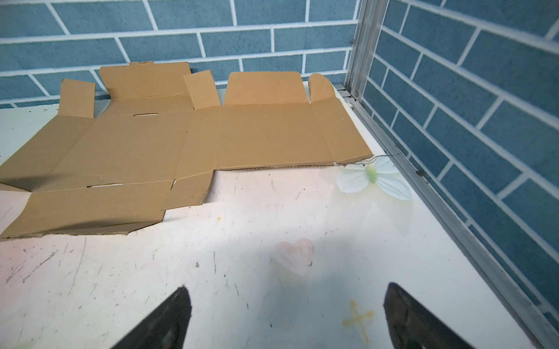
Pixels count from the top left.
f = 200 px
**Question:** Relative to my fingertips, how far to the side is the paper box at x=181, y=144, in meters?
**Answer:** left by 0.145

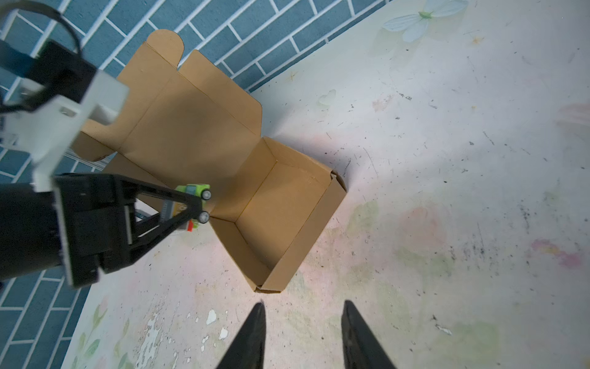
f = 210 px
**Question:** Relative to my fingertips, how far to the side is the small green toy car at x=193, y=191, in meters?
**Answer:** left by 0.110

